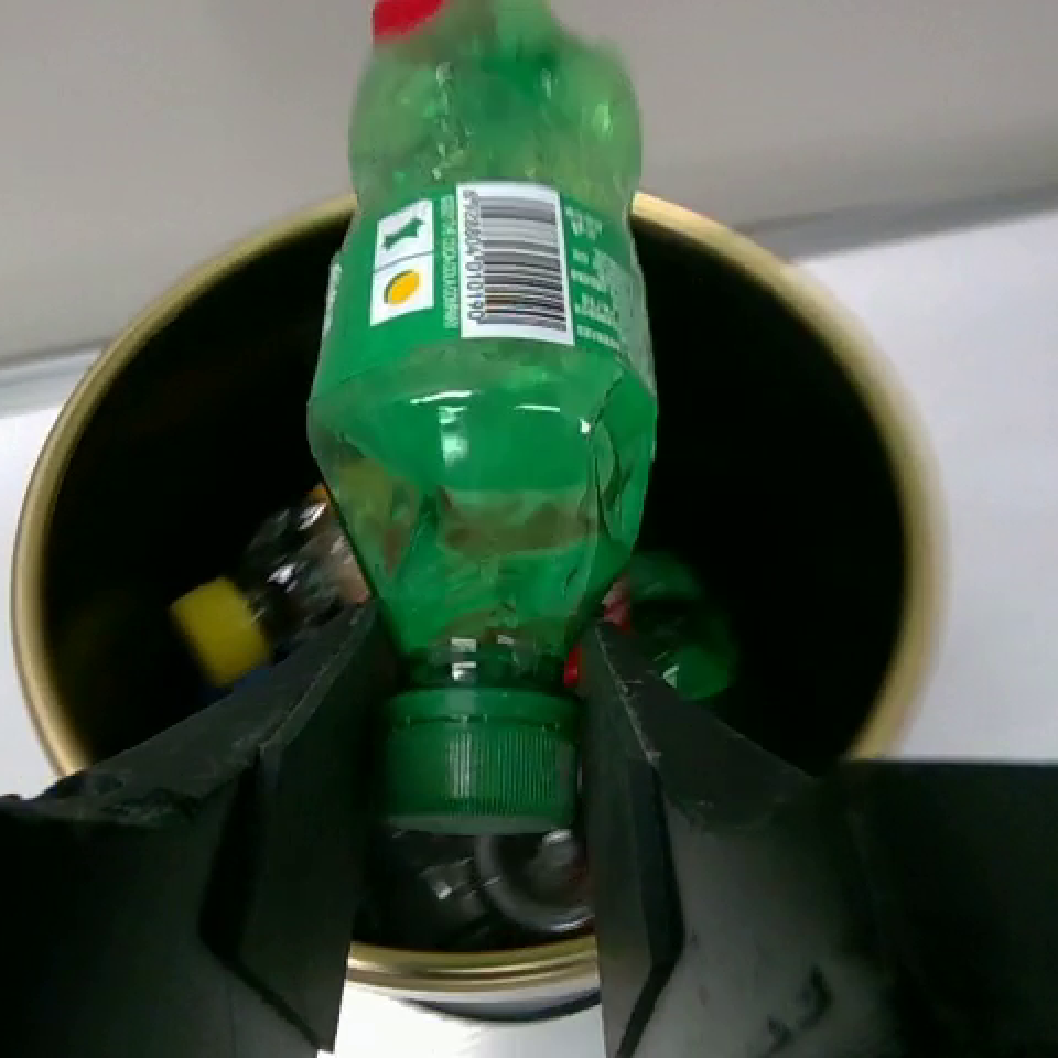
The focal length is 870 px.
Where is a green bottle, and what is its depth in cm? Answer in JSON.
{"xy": [483, 419], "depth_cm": 12.2}
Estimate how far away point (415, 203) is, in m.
0.141
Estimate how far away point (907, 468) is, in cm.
21.1
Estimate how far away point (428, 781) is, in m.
0.113
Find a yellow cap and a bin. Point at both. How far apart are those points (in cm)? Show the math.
Yellow cap: pixel (219, 624), depth ~ 27.6 cm
Bin: pixel (49, 552), depth ~ 20.7 cm
Difference across the image ~ 3.0 cm
Depth difference = 27.6 - 20.7 = 6.9 cm
Total distance = sqrt(difference across the image**2 + depth difference**2) = sqrt(3.0**2 + 6.9**2) = 7.5 cm
